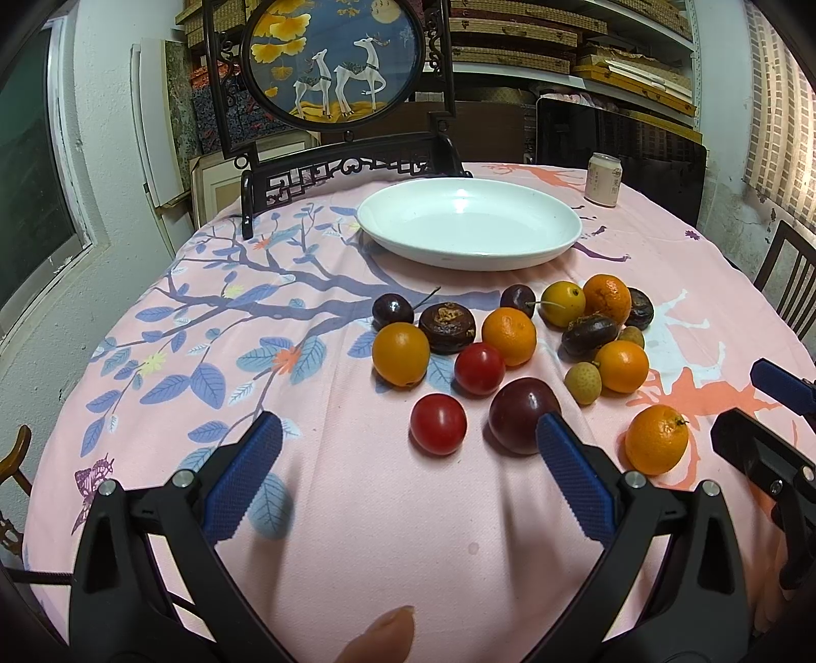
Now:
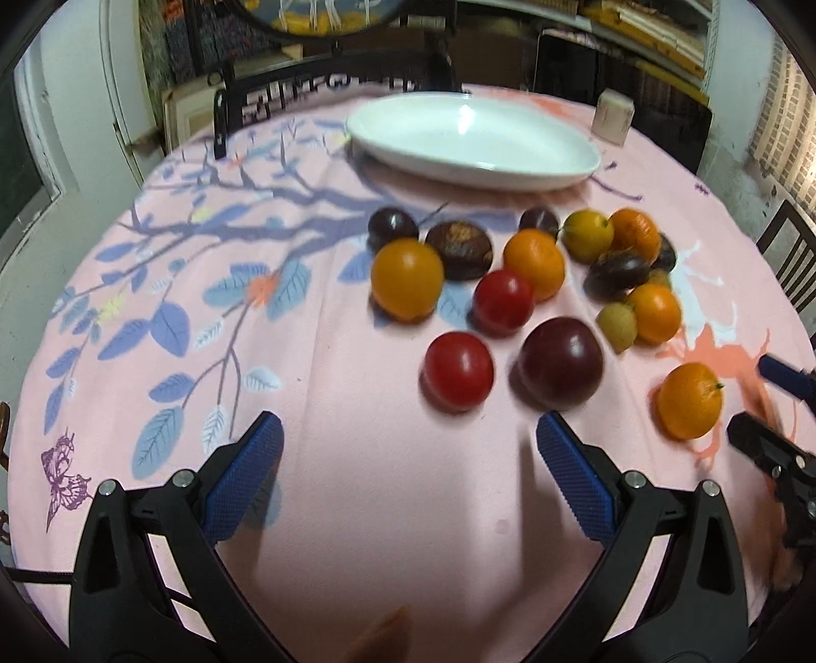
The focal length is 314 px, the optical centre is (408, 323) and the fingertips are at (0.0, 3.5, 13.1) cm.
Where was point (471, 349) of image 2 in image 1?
[446, 407]
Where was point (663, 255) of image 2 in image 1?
[638, 311]
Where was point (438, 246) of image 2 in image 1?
[428, 326]
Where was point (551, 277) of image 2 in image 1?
[522, 347]
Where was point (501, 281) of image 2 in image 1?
[475, 353]
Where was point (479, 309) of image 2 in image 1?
[458, 377]
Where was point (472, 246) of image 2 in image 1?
[456, 324]
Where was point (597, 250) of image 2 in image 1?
[570, 317]
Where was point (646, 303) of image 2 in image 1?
[612, 359]
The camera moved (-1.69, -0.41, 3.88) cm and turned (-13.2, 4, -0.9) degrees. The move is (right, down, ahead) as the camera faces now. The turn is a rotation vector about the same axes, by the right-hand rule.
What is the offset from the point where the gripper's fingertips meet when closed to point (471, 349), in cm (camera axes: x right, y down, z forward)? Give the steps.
Same point in image 1: (446, 407)
Lens distortion: small
Without the rotation = (446, 407) rotated by (13.2, -4, 0.9) degrees = (422, 333)
Shift in x = 422 - 471 = -49 px
Pixels from centre = 422 - 408 = 14 px
Depth = (focal length * move right - pixels from centre * move ahead) / shift = (314 * (-1.69) - 14 * 3.88) / (-49) = (-530.66 - 54.32) / (-49) = -584.98 / (-49) = 11.9 cm
Right of the camera = (x - centre x) * depth / focal length = (471 - 408) * 11.9 / 314 = 2.4 cm
Down from the camera = (y - centre y) * depth / focal length = (349 - 323) * 11.9 / 314 = 1.0 cm
Offset = (right, down, depth) - fingertips = (2.4, 1.0, 11.9) - (0.0, 3.5, 13.1) = (2.4, -2.5, -1.2) cm
Between the fingers? no
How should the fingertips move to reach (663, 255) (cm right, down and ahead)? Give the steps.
Same point in image 1: (638, 311)
Lens distortion: too large to triangulate
Depth: about 17.7 cm
Right of the camera: about 19.5 cm
Down from the camera: about -5.2 cm
Offset = (right, down, depth) - fingertips = (19.5, -5.2, 17.7) - (0.0, 3.5, 13.1) = (19.5, -8.7, 4.6) cm
Between the fingers? no
